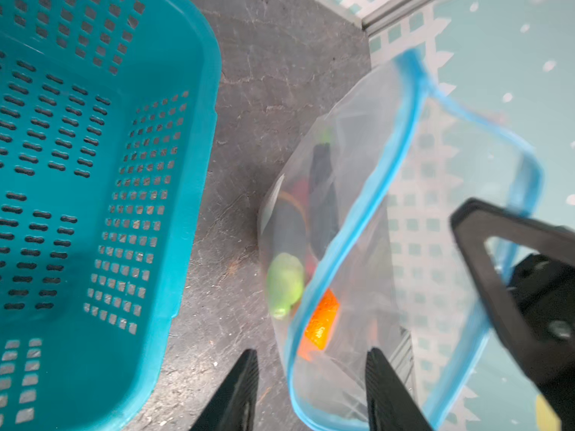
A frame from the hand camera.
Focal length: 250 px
The alignment correction needed for the teal lattice basket near (79, 86) in the gripper frame is 7 in left and 3 in up.
